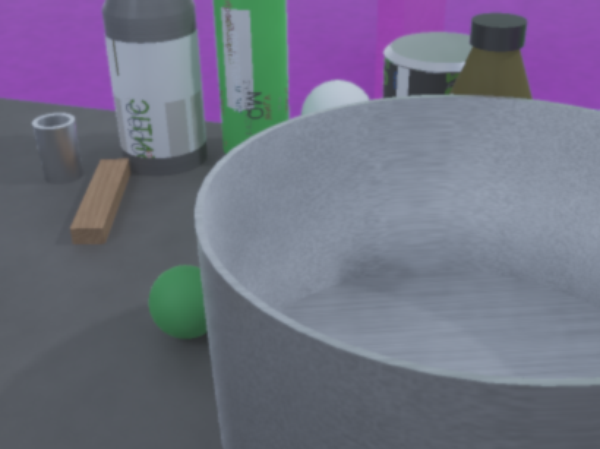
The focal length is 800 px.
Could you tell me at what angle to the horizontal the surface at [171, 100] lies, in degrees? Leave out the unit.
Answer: 90
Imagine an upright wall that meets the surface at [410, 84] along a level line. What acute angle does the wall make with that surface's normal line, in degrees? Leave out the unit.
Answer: 90
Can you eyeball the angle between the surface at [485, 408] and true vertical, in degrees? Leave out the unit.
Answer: 1
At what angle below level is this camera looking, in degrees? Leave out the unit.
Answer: 29
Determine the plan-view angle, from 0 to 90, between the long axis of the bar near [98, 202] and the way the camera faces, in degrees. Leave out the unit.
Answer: 1
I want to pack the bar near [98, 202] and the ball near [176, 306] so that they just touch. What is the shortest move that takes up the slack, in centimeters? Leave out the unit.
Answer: 9.9
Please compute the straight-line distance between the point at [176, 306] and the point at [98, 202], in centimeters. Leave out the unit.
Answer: 16.9
